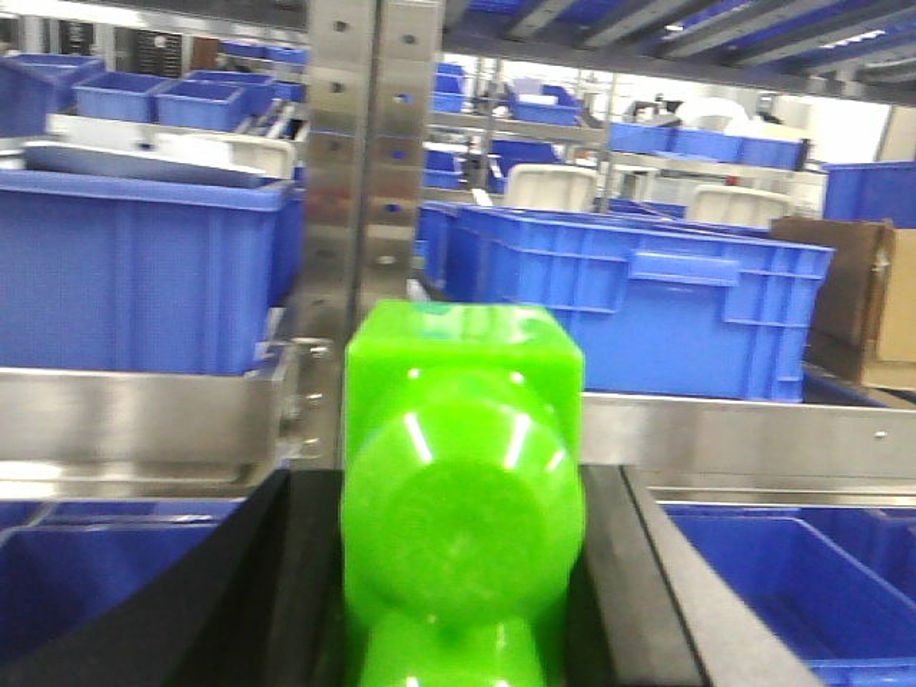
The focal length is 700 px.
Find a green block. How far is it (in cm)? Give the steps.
Position in the image: (461, 431)
Edges: (341, 493), (583, 493)
Span in pixels = 583 - 341 = 242 px
Physical span ~ 3.0 cm
Depth = focal length * physical span / span in pixels = 700 * 3.0 / 242 = 8.7 cm
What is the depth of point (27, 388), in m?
0.526
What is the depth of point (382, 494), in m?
0.082
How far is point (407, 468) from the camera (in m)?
0.080
